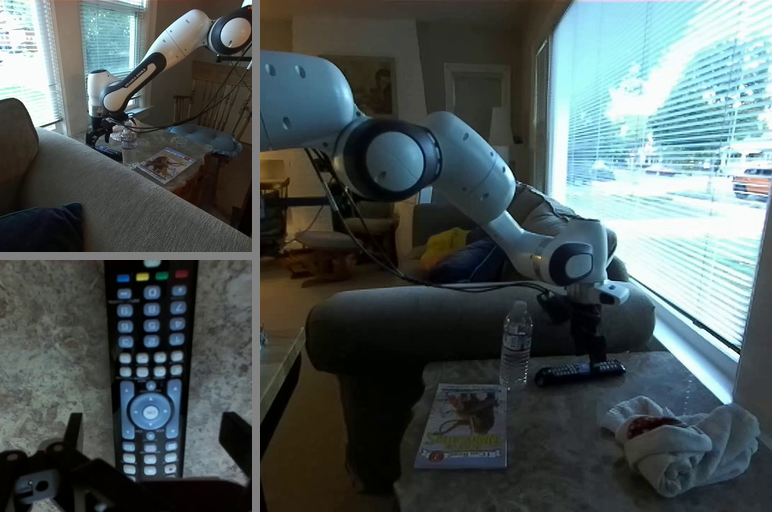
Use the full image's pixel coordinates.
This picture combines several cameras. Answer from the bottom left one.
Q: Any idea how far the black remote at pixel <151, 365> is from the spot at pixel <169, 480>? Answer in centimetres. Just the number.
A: 6.8
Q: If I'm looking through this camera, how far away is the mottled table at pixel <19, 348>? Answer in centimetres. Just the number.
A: 16.7
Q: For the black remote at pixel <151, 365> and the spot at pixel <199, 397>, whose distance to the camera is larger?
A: spot at pixel <199, 397>
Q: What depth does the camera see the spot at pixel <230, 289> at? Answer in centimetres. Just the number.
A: 15.7
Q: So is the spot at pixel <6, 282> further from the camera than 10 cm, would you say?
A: yep
